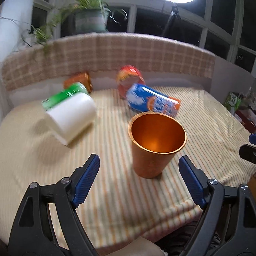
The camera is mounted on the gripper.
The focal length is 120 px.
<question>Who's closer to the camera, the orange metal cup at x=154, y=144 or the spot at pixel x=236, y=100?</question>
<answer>orange metal cup at x=154, y=144</answer>
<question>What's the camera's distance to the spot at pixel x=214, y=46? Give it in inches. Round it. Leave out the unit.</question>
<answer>41</answer>
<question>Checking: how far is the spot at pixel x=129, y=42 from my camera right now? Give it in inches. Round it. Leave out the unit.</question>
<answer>12</answer>
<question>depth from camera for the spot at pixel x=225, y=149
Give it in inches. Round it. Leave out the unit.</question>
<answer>9</answer>
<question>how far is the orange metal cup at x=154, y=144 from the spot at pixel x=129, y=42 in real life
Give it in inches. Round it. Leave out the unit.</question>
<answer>13</answer>
